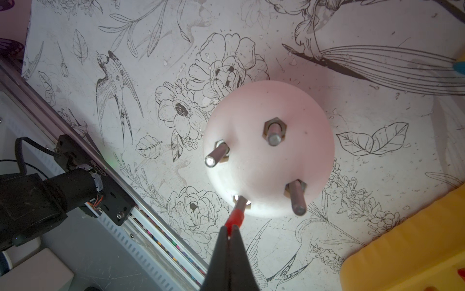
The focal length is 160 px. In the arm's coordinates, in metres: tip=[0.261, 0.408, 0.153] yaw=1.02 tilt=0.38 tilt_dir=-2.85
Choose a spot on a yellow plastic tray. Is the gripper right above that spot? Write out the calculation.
Yellow plastic tray: at (414, 259)
Going straight down, the gripper lands at: (240, 207)
Error right in the image ~ 0.154 m
Error up in the image ~ -0.062 m
Image right, in the arm's axes = (cos(yaw), sin(yaw)) = (cos(1.02), sin(1.02)) = (0.523, 0.852)
Image up, in the arm's axes = (-sin(yaw), cos(yaw)) = (-0.852, 0.523)
Move = error right * image right + error up * image up = 0.154 * (0.523, 0.852) + (-0.062) * (-0.852, 0.523) = (0.133, 0.099) m
Target = tip + move = (0.261, 0.408) + (0.133, 0.099) = (0.394, 0.507) m
Length of the move = sqrt(0.133**2 + 0.099**2) = 0.166 m
Lined up (within 0.02 m)? 0.166 >= 0.02, so no
